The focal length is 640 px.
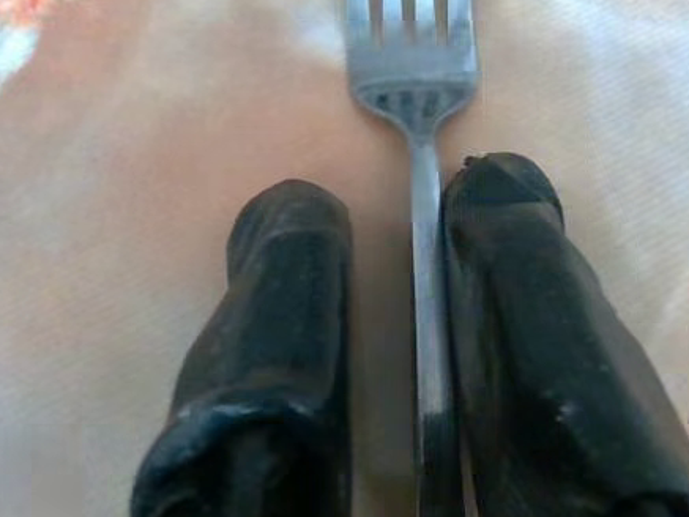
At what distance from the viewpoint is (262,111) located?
116 mm

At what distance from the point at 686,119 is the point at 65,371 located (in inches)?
4.32

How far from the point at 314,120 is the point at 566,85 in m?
0.045

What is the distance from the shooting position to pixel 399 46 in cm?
11.4

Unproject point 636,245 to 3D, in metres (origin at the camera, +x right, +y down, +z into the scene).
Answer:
(0.048, -0.002, 0.101)

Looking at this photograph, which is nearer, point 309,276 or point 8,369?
point 309,276

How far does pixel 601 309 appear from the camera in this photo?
6.6 centimetres

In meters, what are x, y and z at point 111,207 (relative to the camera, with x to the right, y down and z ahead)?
(-0.039, -0.009, 0.111)

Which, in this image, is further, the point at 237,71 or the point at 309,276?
the point at 237,71

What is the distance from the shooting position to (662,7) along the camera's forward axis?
0.113 metres

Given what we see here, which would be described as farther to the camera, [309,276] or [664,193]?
[664,193]

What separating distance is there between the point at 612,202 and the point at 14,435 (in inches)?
3.93

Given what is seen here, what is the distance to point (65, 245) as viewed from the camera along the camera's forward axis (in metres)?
0.108

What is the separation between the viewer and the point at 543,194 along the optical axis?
90 millimetres

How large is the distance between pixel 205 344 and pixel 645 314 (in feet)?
0.223

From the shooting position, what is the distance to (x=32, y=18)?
0.417ft

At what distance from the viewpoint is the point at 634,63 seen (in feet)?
0.358

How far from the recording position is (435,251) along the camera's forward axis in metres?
0.094

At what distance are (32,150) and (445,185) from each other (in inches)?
2.77

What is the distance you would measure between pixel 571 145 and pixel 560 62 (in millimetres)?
17

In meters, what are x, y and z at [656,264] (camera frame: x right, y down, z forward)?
(0.050, 0.001, 0.100)
